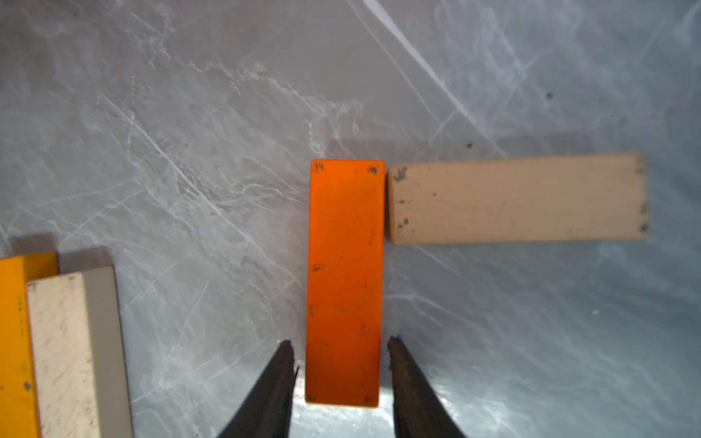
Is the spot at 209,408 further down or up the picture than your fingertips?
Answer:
Down
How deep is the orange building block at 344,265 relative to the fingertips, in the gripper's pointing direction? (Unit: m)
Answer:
Roughly 0.015 m
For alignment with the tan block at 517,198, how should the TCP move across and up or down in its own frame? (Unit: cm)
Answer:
Right by 6.4 cm, up by 5.2 cm
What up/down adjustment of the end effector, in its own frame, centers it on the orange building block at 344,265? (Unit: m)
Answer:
Up by 0.028 m
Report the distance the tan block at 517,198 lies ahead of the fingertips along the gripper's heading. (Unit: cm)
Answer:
Roughly 2.1 cm
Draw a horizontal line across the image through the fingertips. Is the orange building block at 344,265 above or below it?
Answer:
Above
